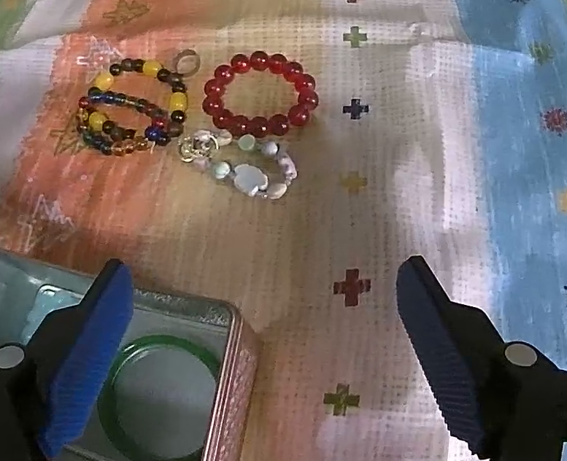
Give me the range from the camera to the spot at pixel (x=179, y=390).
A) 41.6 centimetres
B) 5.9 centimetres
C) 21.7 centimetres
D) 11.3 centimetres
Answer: C)
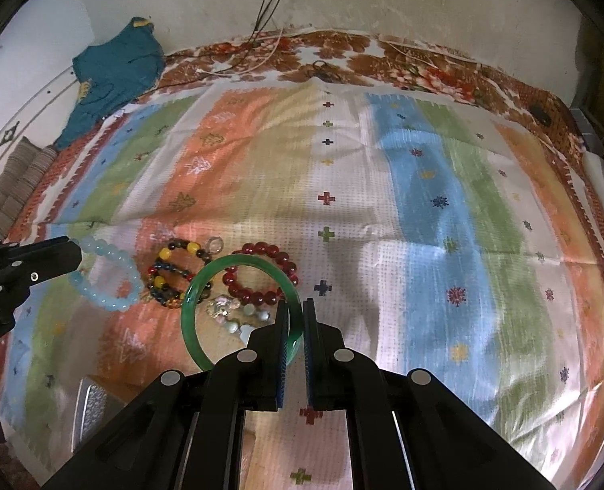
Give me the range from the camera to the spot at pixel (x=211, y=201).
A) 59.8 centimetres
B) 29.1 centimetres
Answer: B)
